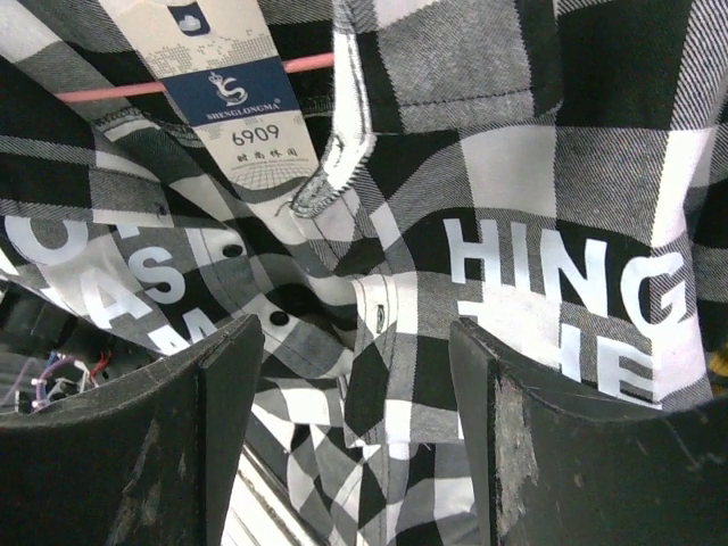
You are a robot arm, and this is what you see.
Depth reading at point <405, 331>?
Around 250 mm.
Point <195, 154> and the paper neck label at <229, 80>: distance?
Around 57 mm.
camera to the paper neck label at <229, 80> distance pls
Around 168 mm.
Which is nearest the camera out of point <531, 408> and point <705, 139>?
Point <531, 408>.
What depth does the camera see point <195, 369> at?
Around 95 mm.
